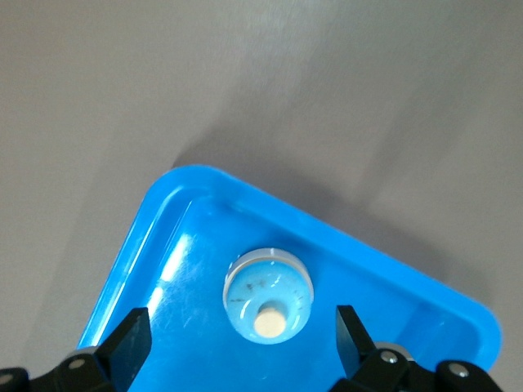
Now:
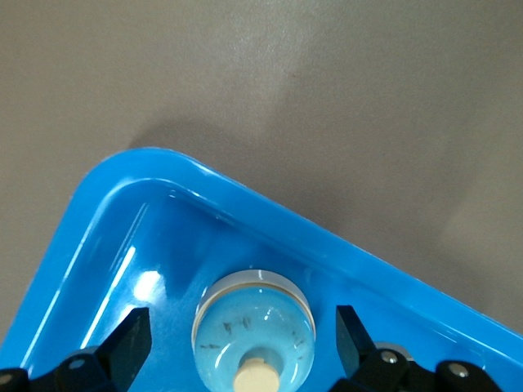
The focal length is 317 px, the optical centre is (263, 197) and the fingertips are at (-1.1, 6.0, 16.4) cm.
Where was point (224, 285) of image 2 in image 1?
[246, 259]
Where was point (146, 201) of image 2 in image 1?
[190, 199]
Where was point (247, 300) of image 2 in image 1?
[263, 269]
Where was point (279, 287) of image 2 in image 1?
[286, 260]
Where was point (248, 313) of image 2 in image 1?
[264, 278]
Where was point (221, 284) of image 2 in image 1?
[244, 258]
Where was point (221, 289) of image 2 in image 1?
[244, 262]
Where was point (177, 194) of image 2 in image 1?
[212, 194]
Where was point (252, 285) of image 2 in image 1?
[267, 259]
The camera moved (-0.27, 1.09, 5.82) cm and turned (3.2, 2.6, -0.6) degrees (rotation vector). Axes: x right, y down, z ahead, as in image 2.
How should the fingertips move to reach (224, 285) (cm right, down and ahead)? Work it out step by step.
Match in image 1: (246, 259)
Lens distortion: small
Without the rotation = (246, 259) rotated by (-3.2, -2.6, 0.6) degrees = (230, 278)
Shift in y = 278 − 285 = -7 px, too small to triangulate
Estimated depth ≈ 15.9 cm
Right of the camera = (x − centre x) × depth / focal length = (224 − 263) × 15.9 / 317 = -2.0 cm
Down from the camera = (y − centre y) × depth / focal length = (285 − 197) × 15.9 / 317 = 4.4 cm
Offset = (right, down, depth) − fingertips = (-2.0, 4.4, 15.9) − (-1.1, 6.0, 16.4) = (-0.9, -1.6, -0.5) cm
Would the fingertips close on that exact spot? maybe
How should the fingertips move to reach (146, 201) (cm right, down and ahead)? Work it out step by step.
Match in image 1: (190, 199)
Lens distortion: small
Without the rotation = (190, 199) rotated by (-3.2, -2.6, 0.6) degrees = (174, 216)
Shift in x = 174 − 146 = 28 px
Pixels from centre = 174 − 263 = -89 px
Depth = (focal length × move right − pixels from centre × move ahead) / shift = (317 × (-0.27) − (-89) × 5.82) / 28 = (-85.59 − (-517.98)) / 28 = 432.39 / 28 = 15.4 cm
Right of the camera = (x − centre x) × depth / focal length = (146 − 263) × 15.4 / 317 = -5.7 cm
Down from the camera = (y − centre y) × depth / focal length = (201 − 197) × 15.4 / 317 = 0.2 cm
Offset = (right, down, depth) − fingertips = (-5.7, 0.2, 15.4) − (-1.1, 6.0, 16.4) = (-4.6, -5.8, -1.0) cm
Would the fingertips close on that exact spot? no
